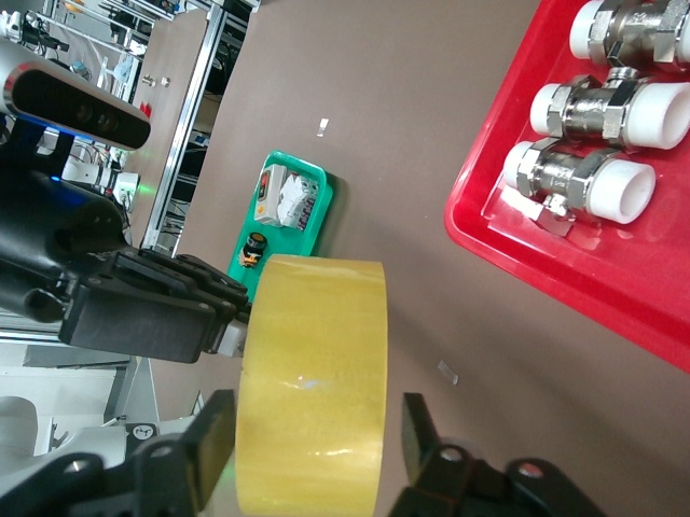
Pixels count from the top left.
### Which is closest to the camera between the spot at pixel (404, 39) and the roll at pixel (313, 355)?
The roll at pixel (313, 355)

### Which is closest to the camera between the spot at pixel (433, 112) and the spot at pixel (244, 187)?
The spot at pixel (433, 112)

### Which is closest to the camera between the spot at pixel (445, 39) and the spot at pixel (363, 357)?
The spot at pixel (363, 357)

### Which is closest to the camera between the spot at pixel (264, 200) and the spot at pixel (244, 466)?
The spot at pixel (244, 466)

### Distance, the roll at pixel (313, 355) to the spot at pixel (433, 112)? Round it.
0.43 m

